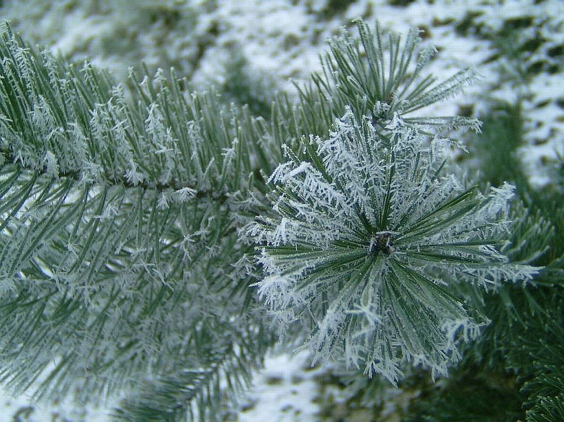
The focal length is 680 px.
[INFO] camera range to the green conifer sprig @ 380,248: 27 cm
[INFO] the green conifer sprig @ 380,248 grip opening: 10 cm
